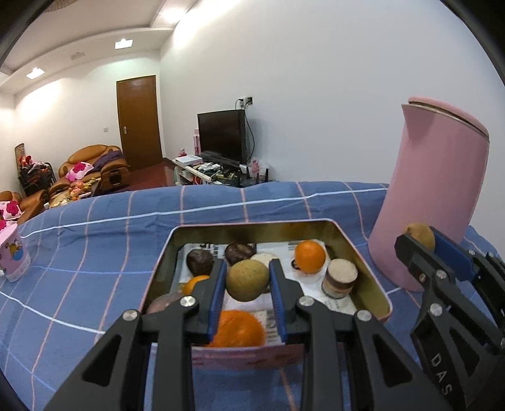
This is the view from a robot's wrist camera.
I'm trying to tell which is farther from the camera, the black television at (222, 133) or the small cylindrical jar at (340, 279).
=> black television
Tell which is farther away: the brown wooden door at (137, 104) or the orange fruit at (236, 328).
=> brown wooden door
